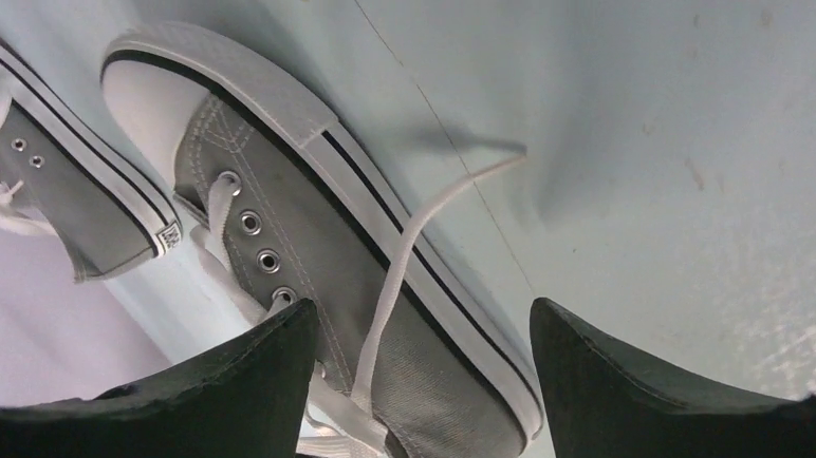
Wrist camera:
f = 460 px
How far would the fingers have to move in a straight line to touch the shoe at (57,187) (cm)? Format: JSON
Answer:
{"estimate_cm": 29.7}
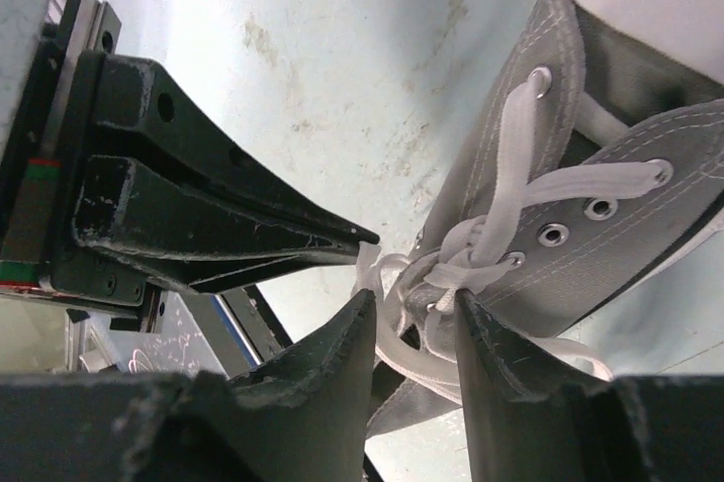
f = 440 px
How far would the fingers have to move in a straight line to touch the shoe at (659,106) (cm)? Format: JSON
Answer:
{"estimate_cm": 9.2}
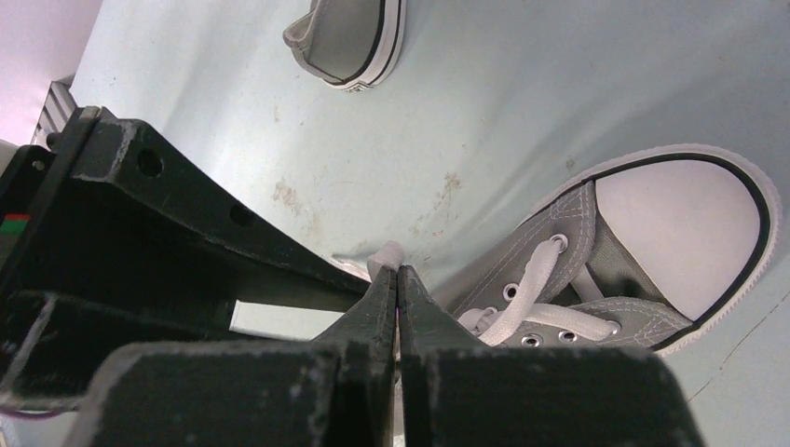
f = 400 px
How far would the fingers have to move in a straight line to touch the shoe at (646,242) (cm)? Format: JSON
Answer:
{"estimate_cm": 10.6}
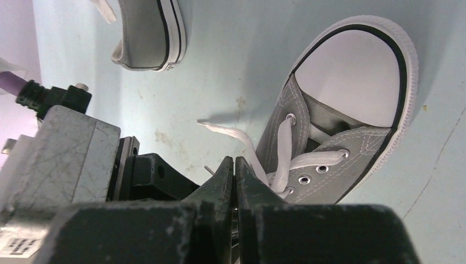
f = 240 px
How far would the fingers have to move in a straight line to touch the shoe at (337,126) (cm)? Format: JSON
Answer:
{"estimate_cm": 7.3}
